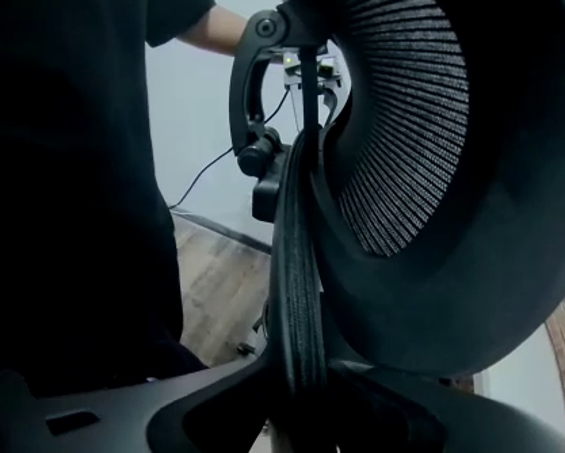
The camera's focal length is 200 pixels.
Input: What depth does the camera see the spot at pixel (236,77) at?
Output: 0.28 metres
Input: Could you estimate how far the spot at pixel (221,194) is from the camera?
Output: 1.34 metres
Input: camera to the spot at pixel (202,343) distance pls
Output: 0.93 metres
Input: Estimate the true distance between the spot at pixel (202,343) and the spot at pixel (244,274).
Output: 0.50 metres
